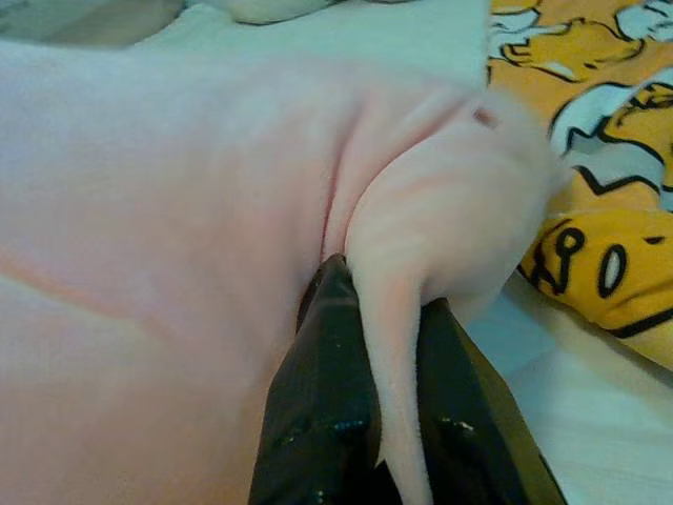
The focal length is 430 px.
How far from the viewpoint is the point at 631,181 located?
0.258 m

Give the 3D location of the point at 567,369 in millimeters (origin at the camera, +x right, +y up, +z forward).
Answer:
(115, -60, 214)

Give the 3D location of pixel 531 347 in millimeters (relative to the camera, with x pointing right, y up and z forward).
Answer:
(104, -53, 229)

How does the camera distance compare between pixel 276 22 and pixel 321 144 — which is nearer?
pixel 321 144

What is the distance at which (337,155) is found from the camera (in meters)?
0.115

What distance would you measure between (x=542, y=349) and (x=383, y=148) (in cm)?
16.8

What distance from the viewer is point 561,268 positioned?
22.9 cm

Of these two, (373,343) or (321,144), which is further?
(321,144)

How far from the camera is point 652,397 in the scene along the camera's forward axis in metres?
0.196

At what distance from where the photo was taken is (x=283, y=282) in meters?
0.102

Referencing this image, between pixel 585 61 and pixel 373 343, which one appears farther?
pixel 585 61

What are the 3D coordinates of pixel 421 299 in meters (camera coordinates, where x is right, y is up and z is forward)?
(0.014, -0.008, 0.070)

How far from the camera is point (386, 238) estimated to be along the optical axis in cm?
7.8

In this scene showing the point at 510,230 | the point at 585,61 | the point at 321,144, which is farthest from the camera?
the point at 585,61

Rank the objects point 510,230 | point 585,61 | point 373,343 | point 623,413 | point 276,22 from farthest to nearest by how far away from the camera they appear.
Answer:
point 276,22, point 585,61, point 623,413, point 510,230, point 373,343

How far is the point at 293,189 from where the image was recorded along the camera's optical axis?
111 millimetres

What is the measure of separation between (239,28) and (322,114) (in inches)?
34.32

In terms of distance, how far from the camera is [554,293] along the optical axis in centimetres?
23.3

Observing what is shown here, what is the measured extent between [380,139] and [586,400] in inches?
6.64

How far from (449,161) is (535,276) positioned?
0.169m

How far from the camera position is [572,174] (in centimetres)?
29.7

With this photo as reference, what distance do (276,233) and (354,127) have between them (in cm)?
3.8
